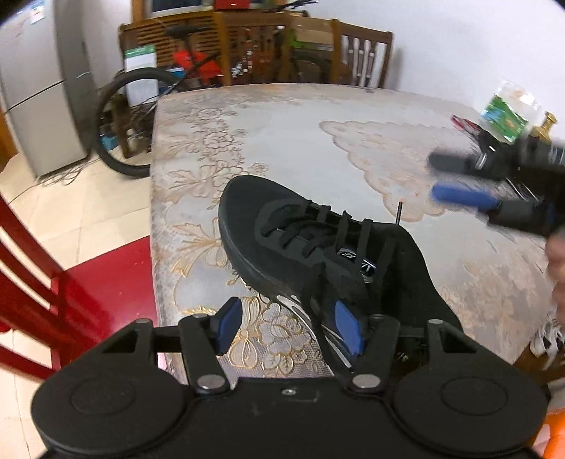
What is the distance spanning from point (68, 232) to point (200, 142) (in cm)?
129.2

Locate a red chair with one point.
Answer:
(53, 282)

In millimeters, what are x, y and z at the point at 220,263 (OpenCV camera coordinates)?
(-76, 23, 282)

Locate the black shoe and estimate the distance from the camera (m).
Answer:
(318, 254), 0.194 m

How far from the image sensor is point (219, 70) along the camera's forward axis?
1.295 metres

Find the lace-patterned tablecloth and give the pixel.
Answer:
(283, 141)

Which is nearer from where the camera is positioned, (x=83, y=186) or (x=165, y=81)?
(x=165, y=81)

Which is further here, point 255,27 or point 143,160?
point 143,160

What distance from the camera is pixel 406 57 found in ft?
3.734

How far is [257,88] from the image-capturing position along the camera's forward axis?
1.948ft

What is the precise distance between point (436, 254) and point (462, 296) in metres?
0.071

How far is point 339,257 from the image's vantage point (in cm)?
18.5

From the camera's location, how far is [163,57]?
1.454 meters

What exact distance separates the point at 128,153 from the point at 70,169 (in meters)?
0.555

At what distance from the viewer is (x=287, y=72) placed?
116.3cm

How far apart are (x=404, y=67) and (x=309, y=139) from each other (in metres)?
1.279

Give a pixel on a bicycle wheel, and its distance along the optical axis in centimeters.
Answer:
(120, 124), 130.3 centimeters

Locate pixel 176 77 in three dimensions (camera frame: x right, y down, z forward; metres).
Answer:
(-0.615, -0.900, 1.138)

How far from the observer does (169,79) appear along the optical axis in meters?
1.122

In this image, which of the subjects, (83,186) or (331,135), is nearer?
(331,135)

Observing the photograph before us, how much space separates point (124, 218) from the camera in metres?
1.207
